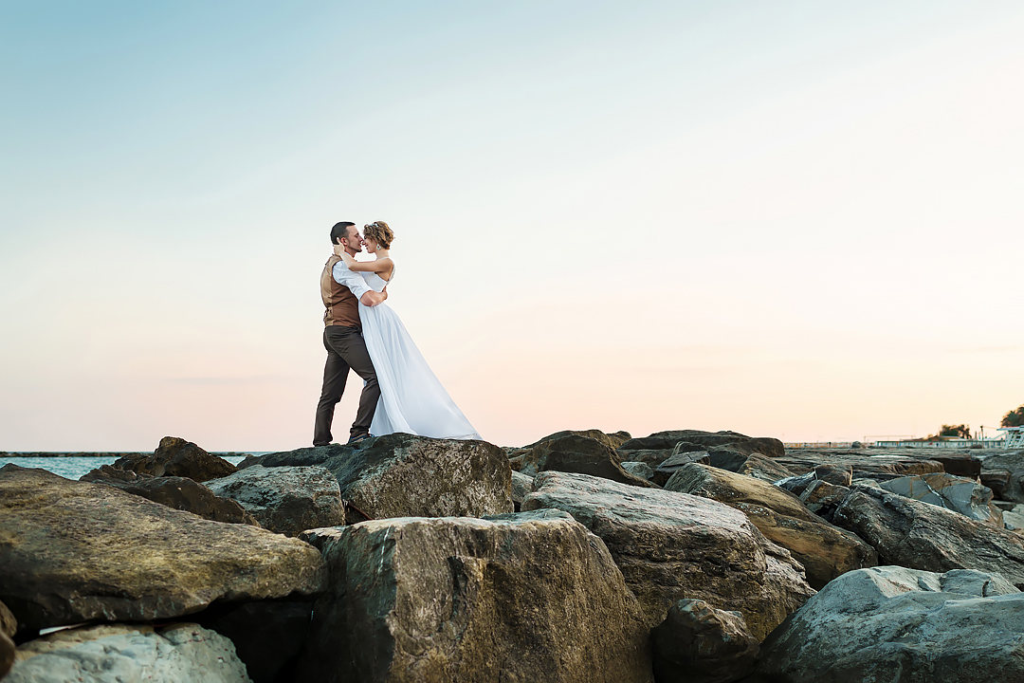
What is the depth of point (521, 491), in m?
6.547
